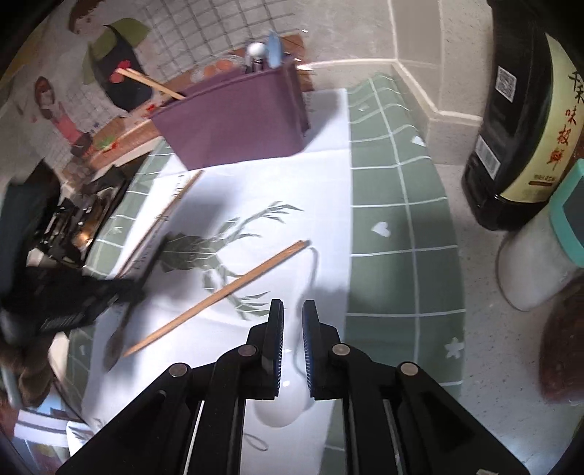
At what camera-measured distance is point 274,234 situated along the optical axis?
0.194 m

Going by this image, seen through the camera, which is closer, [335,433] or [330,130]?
[335,433]

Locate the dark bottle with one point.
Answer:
[526, 120]

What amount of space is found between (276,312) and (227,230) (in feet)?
0.426

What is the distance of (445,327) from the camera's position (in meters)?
0.111

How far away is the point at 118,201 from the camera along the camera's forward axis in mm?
326

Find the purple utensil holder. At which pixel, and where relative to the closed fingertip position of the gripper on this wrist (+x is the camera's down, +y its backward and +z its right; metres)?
(237, 120), offset (-0.170, -0.075, -0.057)

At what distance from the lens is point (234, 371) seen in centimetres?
6.4

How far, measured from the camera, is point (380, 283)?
0.478ft

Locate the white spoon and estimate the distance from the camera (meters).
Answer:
(283, 409), 0.122 meters

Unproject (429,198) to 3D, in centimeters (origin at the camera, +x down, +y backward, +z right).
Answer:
(-4.1, -15.9, 11.5)

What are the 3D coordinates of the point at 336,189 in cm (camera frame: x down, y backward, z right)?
(-5.4, -20.0, 4.2)

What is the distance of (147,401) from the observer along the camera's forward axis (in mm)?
46

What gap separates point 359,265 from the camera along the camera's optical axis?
0.159m

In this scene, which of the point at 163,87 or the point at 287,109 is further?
the point at 163,87

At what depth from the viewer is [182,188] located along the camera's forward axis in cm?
27.2

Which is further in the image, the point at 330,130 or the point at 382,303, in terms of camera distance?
the point at 330,130

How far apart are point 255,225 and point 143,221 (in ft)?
0.608

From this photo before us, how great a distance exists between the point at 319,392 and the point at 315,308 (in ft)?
0.160

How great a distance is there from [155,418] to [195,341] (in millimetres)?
123
